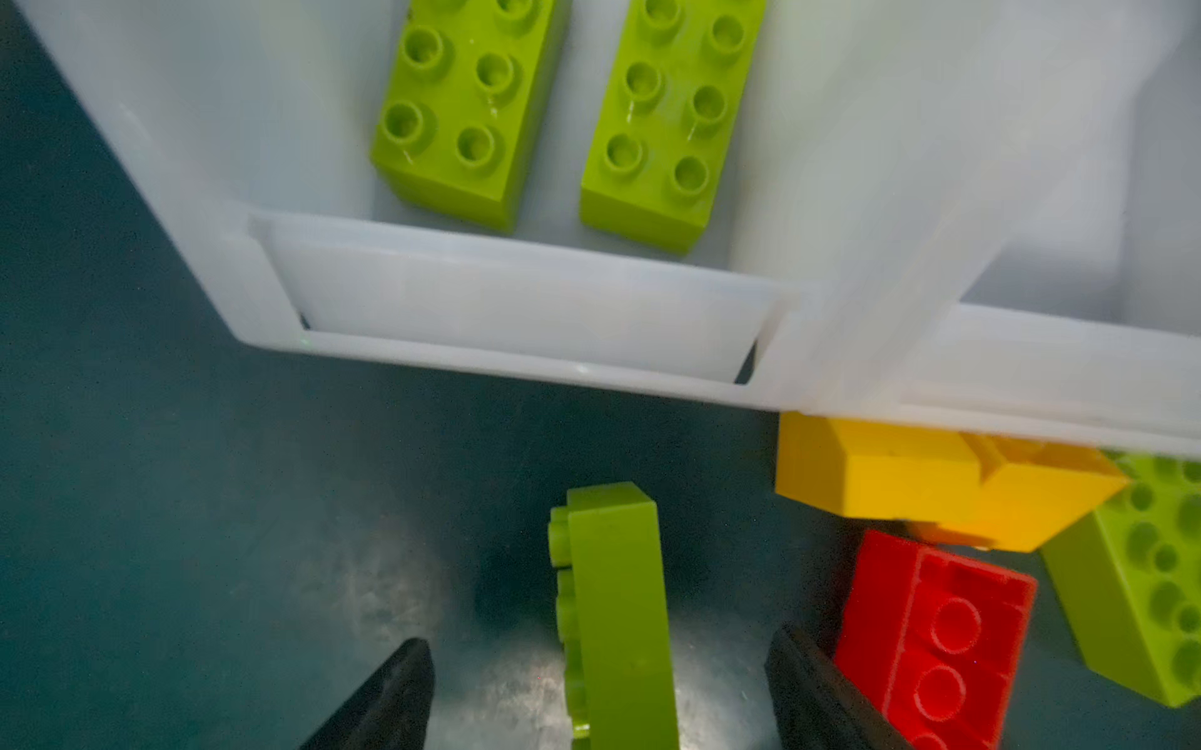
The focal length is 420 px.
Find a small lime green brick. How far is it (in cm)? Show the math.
Pixel: (682, 66)
Opposite edges: (605, 95), (732, 129)
Size in the image = √((732 - 605)² + (129 - 95)²) = 131 px
True size ≈ 3.1 cm
Distance from the camera = focal length · true size / size in the image = 420 · 3.1 / 131 = 9.9 cm
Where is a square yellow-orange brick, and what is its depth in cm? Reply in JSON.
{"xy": [861, 470], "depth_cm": 9.3}
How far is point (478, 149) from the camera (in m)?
0.096
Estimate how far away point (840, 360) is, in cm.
8.0
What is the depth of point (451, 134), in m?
0.096
